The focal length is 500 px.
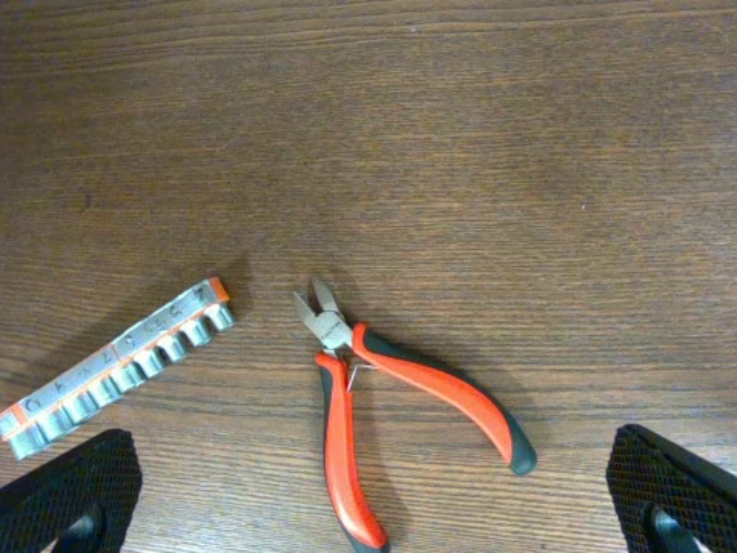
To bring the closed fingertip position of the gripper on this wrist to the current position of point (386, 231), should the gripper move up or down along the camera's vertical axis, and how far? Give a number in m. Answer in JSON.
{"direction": "up", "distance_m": 0.053}

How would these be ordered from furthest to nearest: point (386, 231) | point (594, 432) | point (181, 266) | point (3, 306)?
point (3, 306)
point (181, 266)
point (386, 231)
point (594, 432)

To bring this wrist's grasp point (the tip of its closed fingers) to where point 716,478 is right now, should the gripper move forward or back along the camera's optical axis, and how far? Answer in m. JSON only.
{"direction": "back", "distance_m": 0.026}

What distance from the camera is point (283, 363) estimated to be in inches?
8.38

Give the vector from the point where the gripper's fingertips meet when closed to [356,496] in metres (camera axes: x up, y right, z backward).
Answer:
(-0.051, -0.005, -0.097)

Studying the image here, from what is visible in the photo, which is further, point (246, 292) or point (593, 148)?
point (246, 292)

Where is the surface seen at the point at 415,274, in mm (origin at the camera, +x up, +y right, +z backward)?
(1, 19, -205)

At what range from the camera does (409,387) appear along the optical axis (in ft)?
0.65

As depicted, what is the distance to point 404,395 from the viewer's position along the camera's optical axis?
0.20 m

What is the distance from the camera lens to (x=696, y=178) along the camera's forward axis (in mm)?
184

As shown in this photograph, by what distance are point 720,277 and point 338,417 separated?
0.497 ft

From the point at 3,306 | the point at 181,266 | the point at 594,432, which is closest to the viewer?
the point at 594,432

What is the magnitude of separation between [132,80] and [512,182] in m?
0.19

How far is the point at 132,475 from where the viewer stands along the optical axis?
0.10 meters

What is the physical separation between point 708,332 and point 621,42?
4.66 inches

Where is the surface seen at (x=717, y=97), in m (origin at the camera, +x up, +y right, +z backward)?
(0.068, 0.134, -0.186)

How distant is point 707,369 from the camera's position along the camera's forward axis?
176mm

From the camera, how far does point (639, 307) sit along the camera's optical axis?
0.18 meters

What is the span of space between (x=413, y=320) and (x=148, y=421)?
0.420 feet

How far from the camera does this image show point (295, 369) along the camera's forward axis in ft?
0.69

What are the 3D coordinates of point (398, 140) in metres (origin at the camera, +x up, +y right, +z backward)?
(0.058, 0.013, -0.214)

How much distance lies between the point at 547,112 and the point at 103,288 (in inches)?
8.44

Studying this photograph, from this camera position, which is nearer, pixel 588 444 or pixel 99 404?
pixel 588 444

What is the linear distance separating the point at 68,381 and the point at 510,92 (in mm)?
224

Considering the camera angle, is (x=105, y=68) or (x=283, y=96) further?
(x=105, y=68)

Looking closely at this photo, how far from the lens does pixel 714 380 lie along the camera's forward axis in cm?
17.5

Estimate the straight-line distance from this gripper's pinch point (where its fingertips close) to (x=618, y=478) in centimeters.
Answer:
4.6
